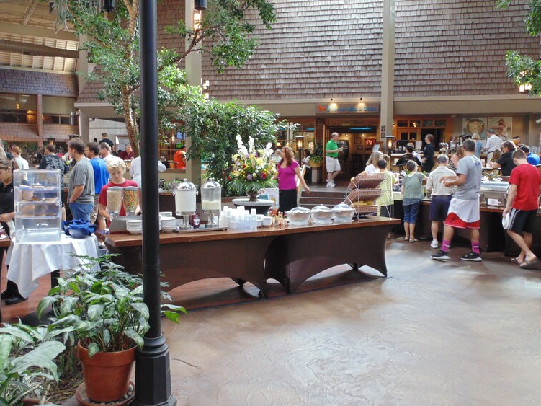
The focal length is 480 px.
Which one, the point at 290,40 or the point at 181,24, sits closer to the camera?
the point at 181,24

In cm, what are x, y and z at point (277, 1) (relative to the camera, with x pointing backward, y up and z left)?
(-1562, 658, -23)

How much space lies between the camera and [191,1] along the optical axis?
11.4 meters

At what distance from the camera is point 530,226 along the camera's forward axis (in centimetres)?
607

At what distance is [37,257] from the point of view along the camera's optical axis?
3.67 meters

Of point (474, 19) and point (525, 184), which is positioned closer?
point (525, 184)

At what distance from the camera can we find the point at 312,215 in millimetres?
5072

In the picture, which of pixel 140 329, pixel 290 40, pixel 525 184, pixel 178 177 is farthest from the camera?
pixel 290 40

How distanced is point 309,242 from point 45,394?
300 centimetres

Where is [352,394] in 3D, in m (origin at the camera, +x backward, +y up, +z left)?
(-2.82, -1.12, -0.48)

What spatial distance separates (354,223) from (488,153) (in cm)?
856

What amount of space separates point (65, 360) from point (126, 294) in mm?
863

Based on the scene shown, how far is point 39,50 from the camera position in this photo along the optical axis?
18.4 m

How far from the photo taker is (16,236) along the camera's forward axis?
3877 millimetres

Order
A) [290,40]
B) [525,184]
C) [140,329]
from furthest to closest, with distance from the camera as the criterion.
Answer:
[290,40] > [525,184] > [140,329]

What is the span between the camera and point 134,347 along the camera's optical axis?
2566 mm

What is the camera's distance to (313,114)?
48.8ft

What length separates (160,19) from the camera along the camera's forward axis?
644 inches

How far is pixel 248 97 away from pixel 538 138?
885 centimetres

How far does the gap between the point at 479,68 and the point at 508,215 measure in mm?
9516

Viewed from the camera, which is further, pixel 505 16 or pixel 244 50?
pixel 505 16

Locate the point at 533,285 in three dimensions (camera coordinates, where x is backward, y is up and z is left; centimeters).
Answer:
(-528, -90, -288)

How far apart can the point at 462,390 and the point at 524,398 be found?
331mm
